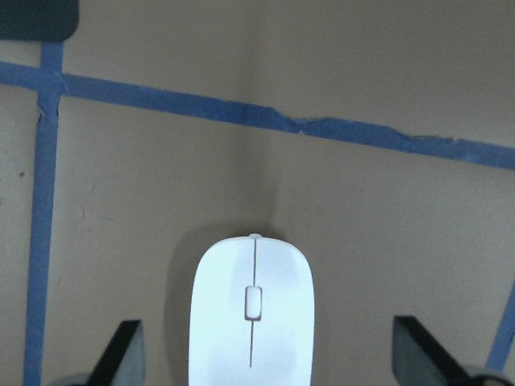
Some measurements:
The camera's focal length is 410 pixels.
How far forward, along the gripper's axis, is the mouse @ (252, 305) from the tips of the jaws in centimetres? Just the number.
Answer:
2.3
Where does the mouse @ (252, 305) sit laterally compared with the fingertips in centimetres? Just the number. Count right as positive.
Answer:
-0.5
